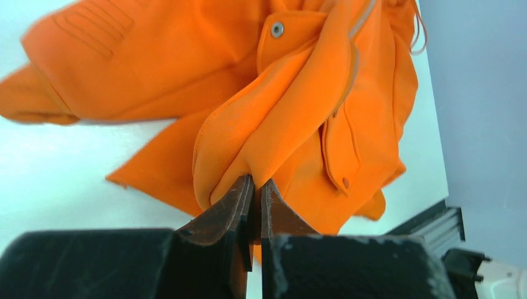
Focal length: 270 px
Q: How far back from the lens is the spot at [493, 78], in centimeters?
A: Roughly 62.6 cm.
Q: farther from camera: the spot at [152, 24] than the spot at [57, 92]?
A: Yes.
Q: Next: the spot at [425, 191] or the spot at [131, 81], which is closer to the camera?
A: The spot at [131, 81].
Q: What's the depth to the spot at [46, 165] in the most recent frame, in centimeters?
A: Roughly 25.4 cm.
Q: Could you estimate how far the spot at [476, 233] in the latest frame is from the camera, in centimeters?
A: Roughly 69.9 cm.
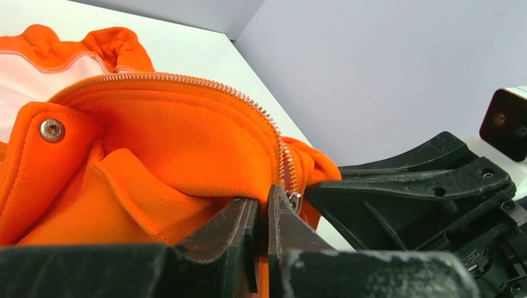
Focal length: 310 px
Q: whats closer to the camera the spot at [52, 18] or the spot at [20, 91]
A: The spot at [20, 91].
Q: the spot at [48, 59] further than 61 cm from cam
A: No.
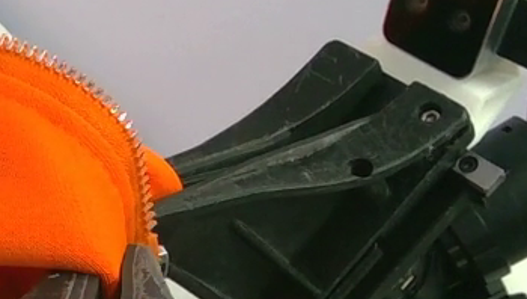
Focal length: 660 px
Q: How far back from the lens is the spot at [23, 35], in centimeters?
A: Roughly 82.9 cm.
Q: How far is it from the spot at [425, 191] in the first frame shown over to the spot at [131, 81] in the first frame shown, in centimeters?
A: Roughly 66.1 cm.
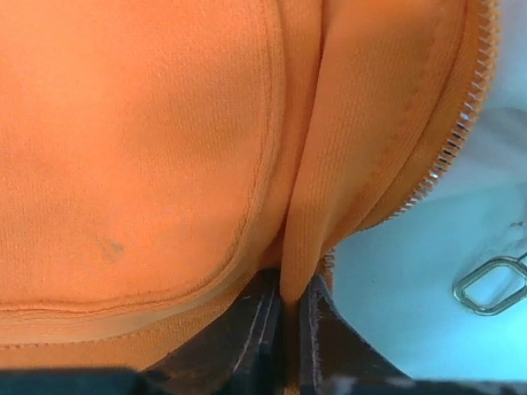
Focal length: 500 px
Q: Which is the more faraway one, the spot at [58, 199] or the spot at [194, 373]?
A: The spot at [58, 199].
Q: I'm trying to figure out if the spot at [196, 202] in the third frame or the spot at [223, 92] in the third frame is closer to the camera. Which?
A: The spot at [196, 202] in the third frame.
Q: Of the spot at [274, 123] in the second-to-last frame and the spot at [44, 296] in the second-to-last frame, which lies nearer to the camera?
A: The spot at [44, 296] in the second-to-last frame.
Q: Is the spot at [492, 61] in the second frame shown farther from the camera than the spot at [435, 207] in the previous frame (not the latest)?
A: Yes.
